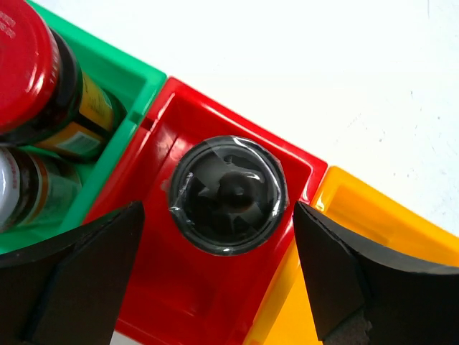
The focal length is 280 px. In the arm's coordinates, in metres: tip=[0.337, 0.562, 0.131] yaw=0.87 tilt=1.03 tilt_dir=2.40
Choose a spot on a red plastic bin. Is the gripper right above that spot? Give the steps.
Red plastic bin: pixel (190, 296)
Going straight down, the gripper lands at: (217, 208)
Gap right in the picture: about -0.019 m
Gap up in the picture: about -0.074 m
Picture right, in the arm's axes = (cos(yaw), sin(yaw)) = (cos(0.87), sin(0.87)) = (0.645, 0.764)
Picture up, in the arm's axes = (-sin(yaw), cos(yaw)) = (-0.764, 0.645)
Move = gap right * picture right + gap up * picture up = -0.019 * (0.645, 0.764) + (-0.074) * (-0.764, 0.645) = (0.044, -0.062) m
Target = tip + move = (0.337, 0.562) + (0.044, -0.062) = (0.381, 0.500) m
Length of the move = sqrt(0.044^2 + (-0.062)^2) = 0.076 m
Lined up (within 0.02 m)? 0.076 >= 0.02, so no
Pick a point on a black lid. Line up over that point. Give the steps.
Black lid: pixel (228, 198)
Going straight down, the gripper lands at: (217, 208)
Gap right in the picture: about 0.005 m
Gap up in the picture: about 0.004 m
Picture right, in the arm's axes = (cos(yaw), sin(yaw)) = (cos(0.87), sin(0.87)) = (0.645, 0.764)
Picture up, in the arm's axes = (-sin(yaw), cos(yaw)) = (-0.764, 0.645)
Move = gap right * picture right + gap up * picture up = 0.005 * (0.645, 0.764) + 0.004 * (-0.764, 0.645) = (0.000, 0.006) m
Target = tip + move = (0.337, 0.562) + (0.000, 0.006) = (0.337, 0.568) m
Length of the move = sqrt(0.000^2 + 0.006^2) = 0.006 m
Lined up before the move (within 0.02 m)? 0.006 < 0.02, so yes
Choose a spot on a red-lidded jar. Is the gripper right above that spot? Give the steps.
Red-lidded jar: pixel (54, 111)
Going straight down, the gripper lands at: (217, 208)
Gap right in the picture: about -0.079 m
Gap up in the picture: about 0.044 m
Picture right, in the arm's axes = (cos(yaw), sin(yaw)) = (cos(0.87), sin(0.87)) = (0.645, 0.764)
Picture up, in the arm's axes = (-sin(yaw), cos(yaw)) = (-0.764, 0.645)
Move = gap right * picture right + gap up * picture up = -0.079 * (0.645, 0.764) + 0.044 * (-0.764, 0.645) = (-0.085, -0.032) m
Target = tip + move = (0.337, 0.562) + (-0.085, -0.032) = (0.252, 0.530) m
Length of the move = sqrt((-0.085)^2 + (-0.032)^2) = 0.091 m
Lined up (within 0.02 m)? 0.091 >= 0.02, so no
